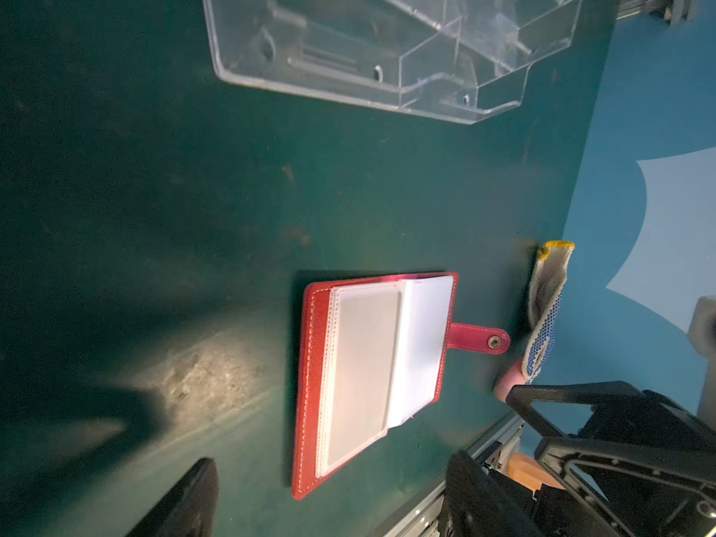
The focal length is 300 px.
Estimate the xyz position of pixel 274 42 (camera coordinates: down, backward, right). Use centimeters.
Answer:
(-7.3, -10.5, -2.9)

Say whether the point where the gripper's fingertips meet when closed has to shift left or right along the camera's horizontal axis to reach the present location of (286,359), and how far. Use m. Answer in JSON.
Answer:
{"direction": "left", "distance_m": 0.024}

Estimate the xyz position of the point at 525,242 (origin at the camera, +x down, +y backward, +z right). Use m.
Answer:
(-0.028, -0.398, 0.205)

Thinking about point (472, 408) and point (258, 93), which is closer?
point (258, 93)

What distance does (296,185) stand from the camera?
122 millimetres

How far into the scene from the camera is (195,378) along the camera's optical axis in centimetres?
10.2

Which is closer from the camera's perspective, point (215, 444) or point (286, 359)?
point (215, 444)

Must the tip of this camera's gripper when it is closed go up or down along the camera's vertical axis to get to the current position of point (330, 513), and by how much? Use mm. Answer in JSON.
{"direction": "down", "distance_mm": 90}

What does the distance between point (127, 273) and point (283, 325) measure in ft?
0.204

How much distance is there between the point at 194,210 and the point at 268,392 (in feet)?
0.257

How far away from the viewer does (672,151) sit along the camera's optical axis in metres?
0.534

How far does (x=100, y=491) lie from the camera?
0.275ft

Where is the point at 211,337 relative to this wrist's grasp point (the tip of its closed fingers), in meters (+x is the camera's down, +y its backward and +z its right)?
(-0.031, -0.012, -0.045)

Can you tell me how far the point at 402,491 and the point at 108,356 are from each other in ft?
0.858

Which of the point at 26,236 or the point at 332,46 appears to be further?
the point at 332,46

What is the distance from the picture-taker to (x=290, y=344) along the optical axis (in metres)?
0.133

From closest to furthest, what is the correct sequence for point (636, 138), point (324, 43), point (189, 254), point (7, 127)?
point (7, 127) < point (189, 254) < point (324, 43) < point (636, 138)

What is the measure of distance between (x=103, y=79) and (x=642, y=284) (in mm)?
720

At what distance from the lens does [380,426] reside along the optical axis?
19.2 centimetres

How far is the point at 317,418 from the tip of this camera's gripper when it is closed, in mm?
55

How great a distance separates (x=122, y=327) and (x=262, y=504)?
0.107 meters

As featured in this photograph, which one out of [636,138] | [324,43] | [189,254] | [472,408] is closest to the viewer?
[189,254]

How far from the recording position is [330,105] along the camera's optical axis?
0.424ft

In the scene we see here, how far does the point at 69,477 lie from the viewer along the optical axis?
77 millimetres

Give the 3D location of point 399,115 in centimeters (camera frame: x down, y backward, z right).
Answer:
(-7.5, -16.5, 2.1)

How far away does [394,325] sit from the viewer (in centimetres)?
18.5

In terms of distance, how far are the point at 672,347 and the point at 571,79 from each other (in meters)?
0.432
